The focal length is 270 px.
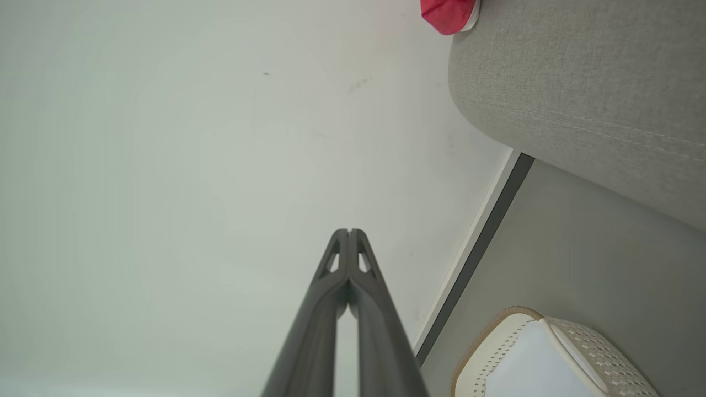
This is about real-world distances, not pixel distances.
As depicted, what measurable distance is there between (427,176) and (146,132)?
0.57m

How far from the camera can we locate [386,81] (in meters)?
0.50

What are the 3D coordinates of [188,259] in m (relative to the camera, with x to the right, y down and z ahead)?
(-0.394, 0.096, 0.641)

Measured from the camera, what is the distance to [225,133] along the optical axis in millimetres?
519

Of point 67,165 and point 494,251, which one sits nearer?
point 67,165

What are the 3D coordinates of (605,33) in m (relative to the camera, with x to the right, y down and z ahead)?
(0.154, -0.113, 0.152)

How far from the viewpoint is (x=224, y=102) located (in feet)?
1.62

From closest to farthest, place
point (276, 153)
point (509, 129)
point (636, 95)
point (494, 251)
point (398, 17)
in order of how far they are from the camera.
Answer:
point (636, 95)
point (509, 129)
point (398, 17)
point (276, 153)
point (494, 251)

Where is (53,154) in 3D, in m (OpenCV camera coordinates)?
(-0.589, -0.127, 0.499)

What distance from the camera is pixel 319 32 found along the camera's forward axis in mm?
457

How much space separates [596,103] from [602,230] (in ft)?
1.32

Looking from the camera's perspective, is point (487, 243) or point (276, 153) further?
point (487, 243)

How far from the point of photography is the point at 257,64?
47.0cm

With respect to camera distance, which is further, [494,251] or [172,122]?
[494,251]

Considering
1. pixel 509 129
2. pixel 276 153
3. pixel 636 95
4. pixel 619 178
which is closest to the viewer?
pixel 636 95

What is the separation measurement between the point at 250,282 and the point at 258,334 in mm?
196

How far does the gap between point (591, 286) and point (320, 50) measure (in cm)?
62.7

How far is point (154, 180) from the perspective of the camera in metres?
0.55

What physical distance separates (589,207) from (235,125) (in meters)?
0.68

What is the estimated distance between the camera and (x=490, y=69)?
0.27 metres

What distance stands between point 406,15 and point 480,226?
48.1cm

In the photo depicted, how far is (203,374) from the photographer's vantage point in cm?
83.6

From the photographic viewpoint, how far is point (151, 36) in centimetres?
43.4
